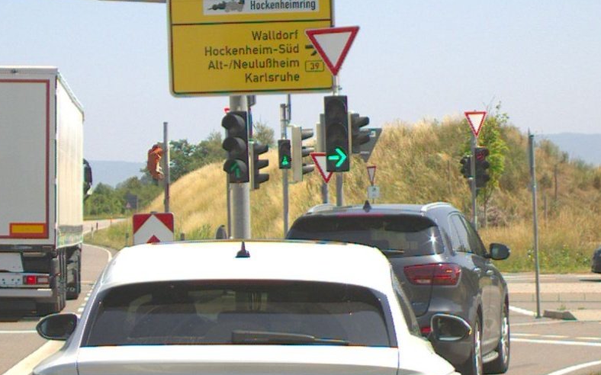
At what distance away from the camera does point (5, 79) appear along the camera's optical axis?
140 feet

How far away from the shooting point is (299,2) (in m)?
41.6

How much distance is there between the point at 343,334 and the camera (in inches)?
384

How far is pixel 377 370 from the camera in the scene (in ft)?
31.5

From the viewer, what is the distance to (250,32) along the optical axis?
4163cm

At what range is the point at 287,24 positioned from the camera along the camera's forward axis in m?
41.7

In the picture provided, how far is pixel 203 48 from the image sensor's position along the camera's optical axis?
41.6m

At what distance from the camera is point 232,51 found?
41590 millimetres

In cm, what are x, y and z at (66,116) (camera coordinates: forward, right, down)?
(4021, -360, -108)

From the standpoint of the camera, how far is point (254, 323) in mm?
9892
